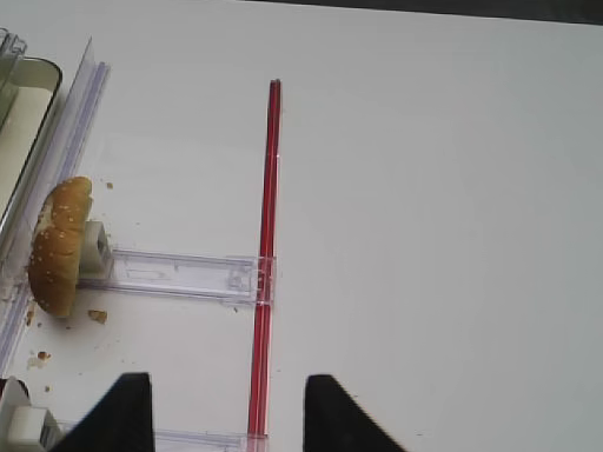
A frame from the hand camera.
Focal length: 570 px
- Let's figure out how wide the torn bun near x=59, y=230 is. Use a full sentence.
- For the torn bun near x=59, y=230, the width is 29 mm.
